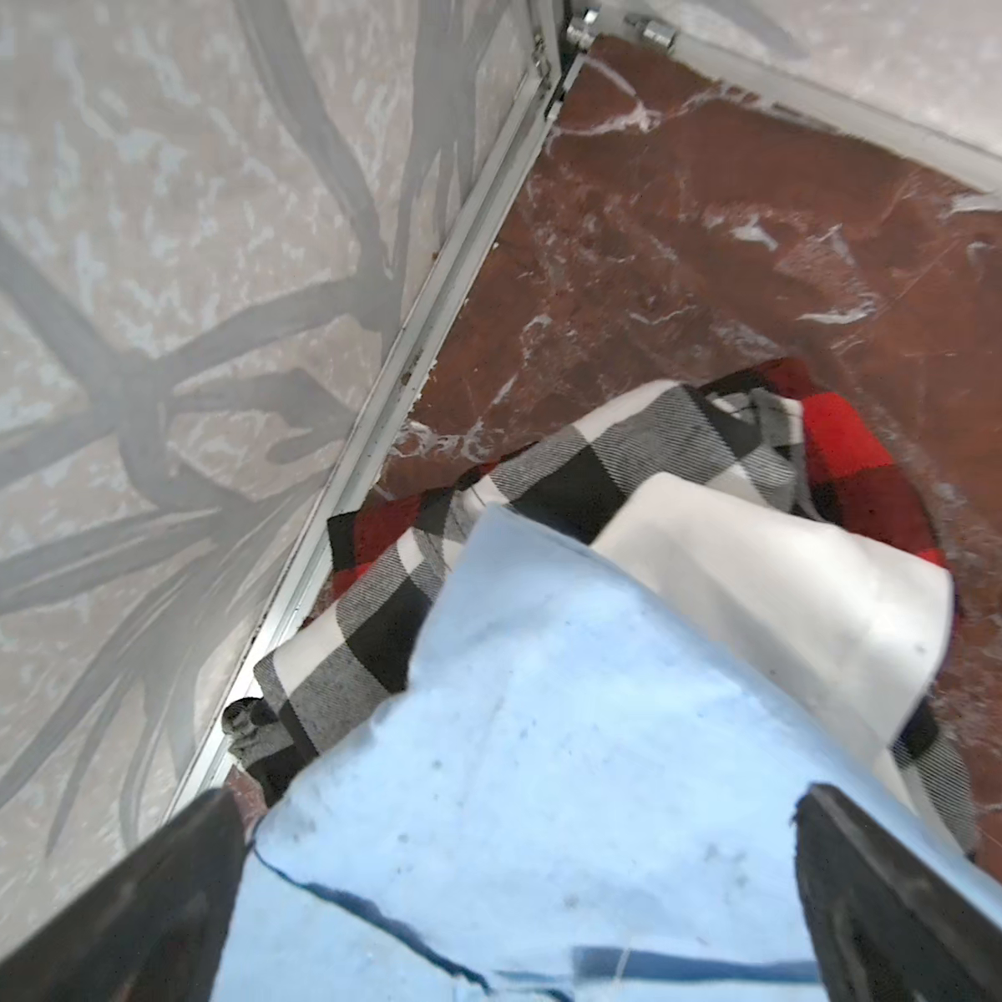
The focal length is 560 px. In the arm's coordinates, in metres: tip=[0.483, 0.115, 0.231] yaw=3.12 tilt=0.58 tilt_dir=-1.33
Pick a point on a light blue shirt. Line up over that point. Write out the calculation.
Light blue shirt: pixel (545, 737)
Spot straight below the gripper: (548, 729)
Gap right in the image ≈ -0.001 m
Gap up in the image ≈ -0.003 m
Image right, in the arm's axes = (cos(yaw), sin(yaw)) = (cos(3.12), sin(3.12)) = (-1.000, 0.022)
Image up, in the arm's axes = (-sin(yaw), cos(yaw)) = (-0.022, -1.000)
Move = gap right * image right + gap up * image up = -0.001 * (-1.000, 0.022) + (-0.003) * (-0.022, -1.000) = (0.001, 0.003) m
Target = tip + move = (0.483, 0.115) + (0.001, 0.003) = (0.484, 0.118) m
Length of the move = sqrt(0.001^2 + 0.003^2) = 0.003 m
Lined up before moving (within 0.02 m)? 0.003 < 0.02, so yes
